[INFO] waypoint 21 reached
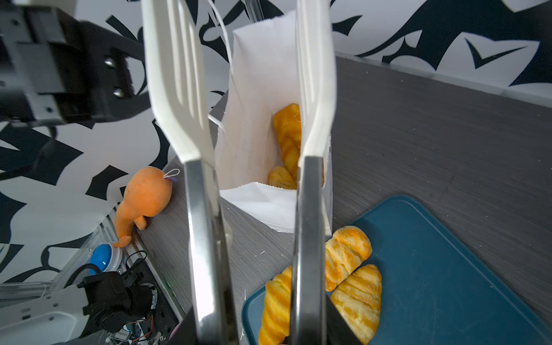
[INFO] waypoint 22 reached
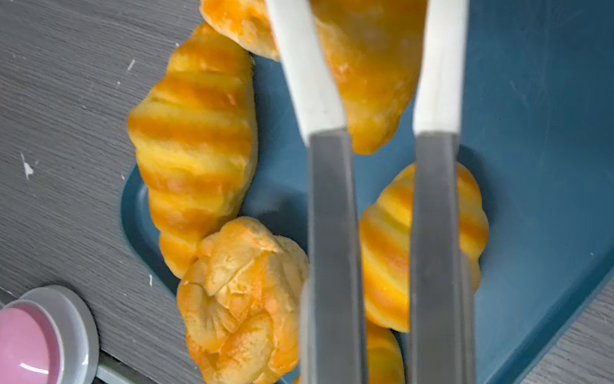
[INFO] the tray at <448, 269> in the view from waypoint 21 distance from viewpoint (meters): 0.296
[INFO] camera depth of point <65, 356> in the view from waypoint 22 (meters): 0.352
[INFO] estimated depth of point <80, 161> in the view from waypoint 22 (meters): 0.366
